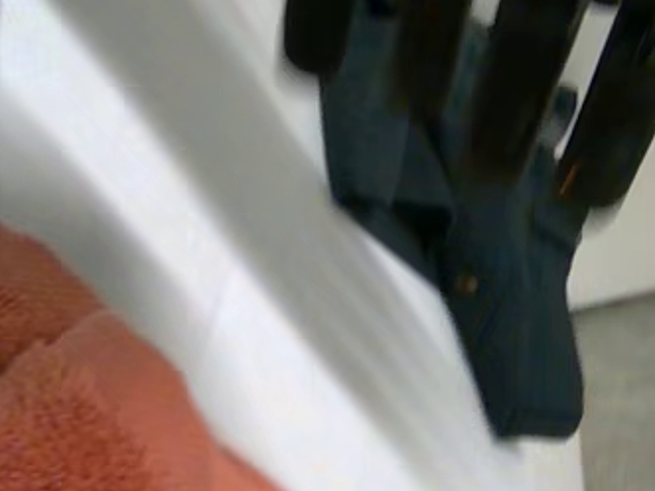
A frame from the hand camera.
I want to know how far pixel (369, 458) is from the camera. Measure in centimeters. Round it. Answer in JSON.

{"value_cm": 35}

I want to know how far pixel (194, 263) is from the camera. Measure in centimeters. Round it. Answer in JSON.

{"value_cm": 28}

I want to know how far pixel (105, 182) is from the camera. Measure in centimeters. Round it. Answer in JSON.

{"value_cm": 25}

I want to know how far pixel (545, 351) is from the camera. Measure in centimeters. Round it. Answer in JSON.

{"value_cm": 51}

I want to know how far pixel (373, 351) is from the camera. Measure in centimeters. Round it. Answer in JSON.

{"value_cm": 38}

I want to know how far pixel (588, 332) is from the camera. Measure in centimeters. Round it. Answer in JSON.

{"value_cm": 89}

